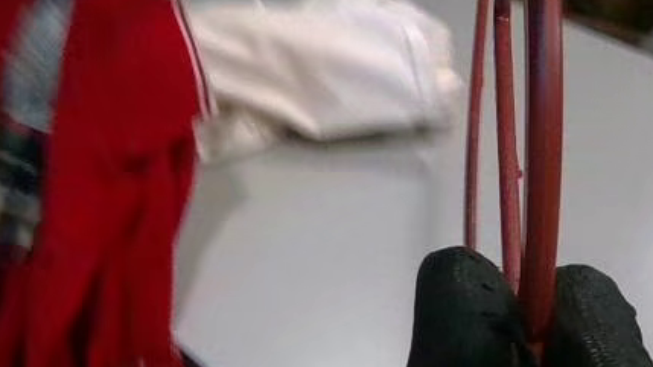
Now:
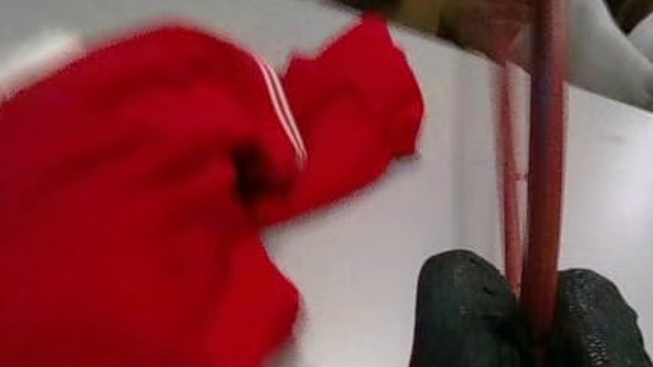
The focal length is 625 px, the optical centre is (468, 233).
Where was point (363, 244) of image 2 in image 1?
[583, 162]
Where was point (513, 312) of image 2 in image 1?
on the gripper
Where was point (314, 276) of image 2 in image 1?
hidden
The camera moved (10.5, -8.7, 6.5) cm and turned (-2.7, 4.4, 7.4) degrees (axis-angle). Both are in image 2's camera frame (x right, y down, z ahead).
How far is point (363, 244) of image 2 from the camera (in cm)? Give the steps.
Same point in image 1: (583, 162)
Lens distortion: small
Corrected for the turn = (583, 162) rotated by (2.7, -4.4, -7.4) degrees = (523, 122)
Disparity in x = 523 - 363 = 160 px
Pixels from centre = 523 - 468 = 55 px
Depth = (focal length * move right - pixels from centre * move ahead) / disparity = (625 * 10.5 - 55 * 6.5) / 160 = (6562.5 - 357.5) / 160 = 6205 / 160 = 38.8 cm
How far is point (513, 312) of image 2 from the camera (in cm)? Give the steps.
Same point in image 1: it moves with the camera, so can't triangulate
Depth ≈ 7.9 cm
